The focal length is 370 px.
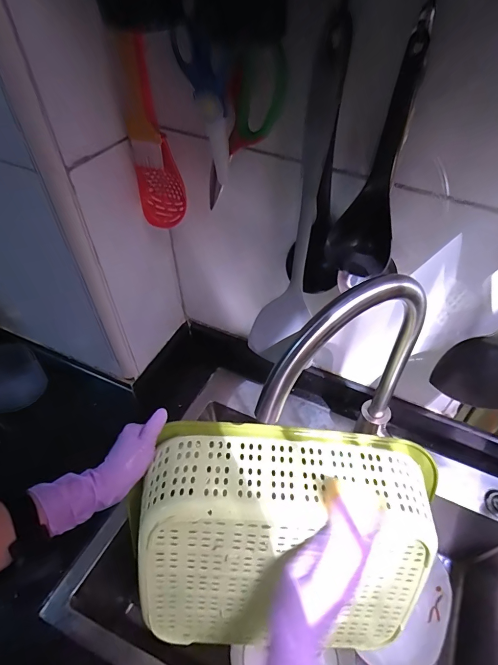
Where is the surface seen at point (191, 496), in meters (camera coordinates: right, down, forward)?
(-0.062, 0.180, 0.394)

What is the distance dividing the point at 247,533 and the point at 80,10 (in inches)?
19.88

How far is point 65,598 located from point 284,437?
0.34 metres

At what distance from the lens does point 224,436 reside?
0.47 meters

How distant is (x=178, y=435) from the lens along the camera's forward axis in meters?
0.48

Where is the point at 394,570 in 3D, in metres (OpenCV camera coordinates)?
(0.174, 0.285, 0.404)

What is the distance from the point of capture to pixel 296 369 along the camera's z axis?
313mm

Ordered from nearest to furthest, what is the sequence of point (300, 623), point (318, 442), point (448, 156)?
point (300, 623), point (448, 156), point (318, 442)

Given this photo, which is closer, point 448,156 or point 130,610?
point 448,156

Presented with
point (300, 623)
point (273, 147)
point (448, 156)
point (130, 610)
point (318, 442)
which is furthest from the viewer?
point (130, 610)

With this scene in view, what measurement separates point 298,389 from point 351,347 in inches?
5.45

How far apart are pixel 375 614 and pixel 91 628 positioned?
35.7cm

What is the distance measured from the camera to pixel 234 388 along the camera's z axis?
0.69 metres

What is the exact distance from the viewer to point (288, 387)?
0.32 meters

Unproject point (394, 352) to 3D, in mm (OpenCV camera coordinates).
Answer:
(180, 26, 443)

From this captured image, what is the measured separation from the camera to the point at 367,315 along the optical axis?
539mm

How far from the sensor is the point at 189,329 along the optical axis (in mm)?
742

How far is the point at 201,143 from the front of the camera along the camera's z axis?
1.628ft

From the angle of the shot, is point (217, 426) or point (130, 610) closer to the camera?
point (217, 426)

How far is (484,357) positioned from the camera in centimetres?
44.1

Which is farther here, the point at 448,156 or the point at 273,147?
the point at 273,147

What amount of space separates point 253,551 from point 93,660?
23.7cm

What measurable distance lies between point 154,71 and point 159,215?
173 mm
